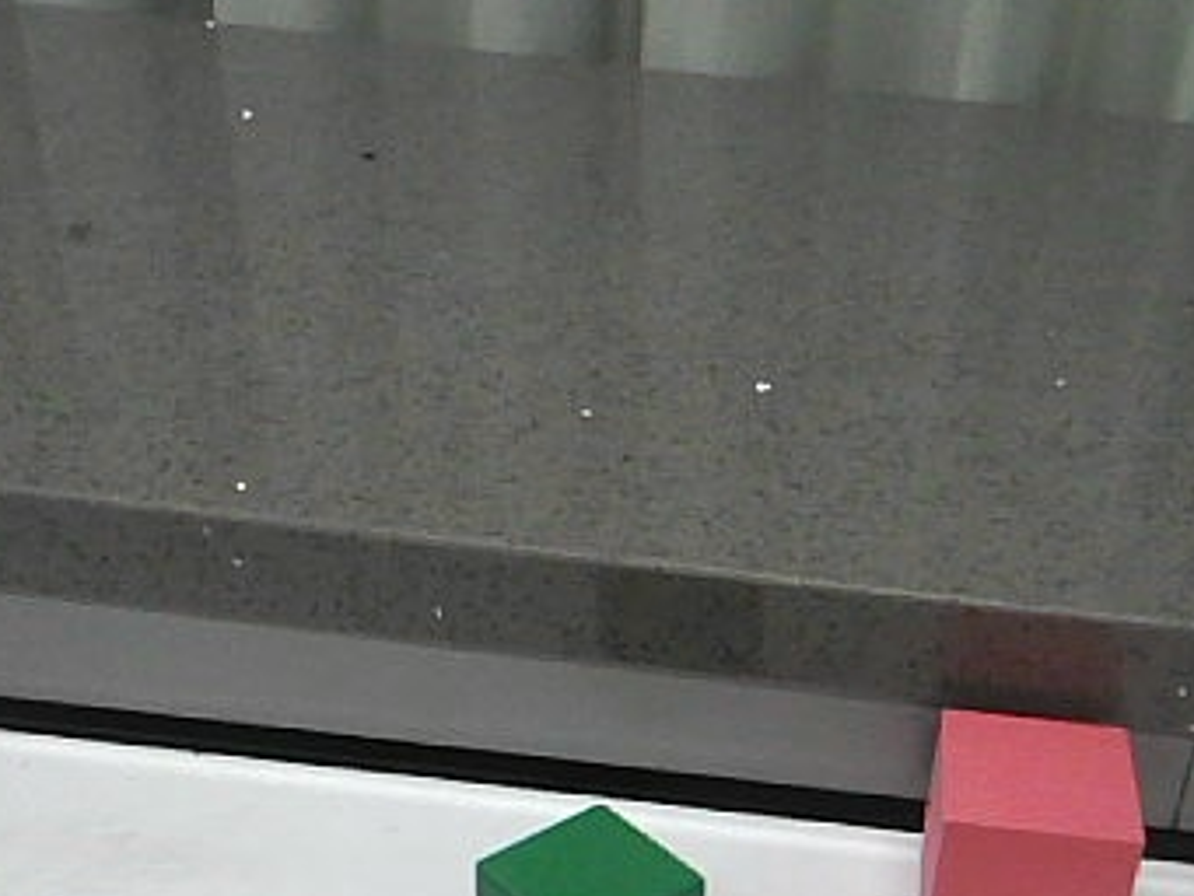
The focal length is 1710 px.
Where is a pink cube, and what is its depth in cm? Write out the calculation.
Pixel: (1034, 838)
Endpoints: (924, 837), (1140, 863)
Size in pixels = √((1140 − 924)² + (863 − 837)²) = 218 px
True size ≈ 6.3 cm
Depth = focal length × true size ÷ size in pixels = 1710 × 6.3 ÷ 218 = 49.4 cm
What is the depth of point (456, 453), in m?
0.609
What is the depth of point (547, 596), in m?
0.564
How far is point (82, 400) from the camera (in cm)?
62.4
